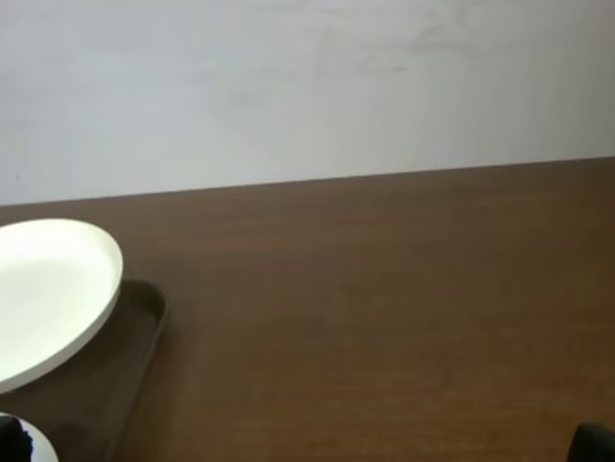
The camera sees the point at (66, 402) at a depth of 34.8 centimetres.
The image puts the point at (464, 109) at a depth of 58.8 centimetres.
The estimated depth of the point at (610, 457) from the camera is 8.2 centimetres.
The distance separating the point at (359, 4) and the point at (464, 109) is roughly 15.3 centimetres.
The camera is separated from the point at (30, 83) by 58.2 centimetres.
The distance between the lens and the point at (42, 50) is 56.6 centimetres.
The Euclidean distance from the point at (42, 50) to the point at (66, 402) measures 38.4 centimetres.
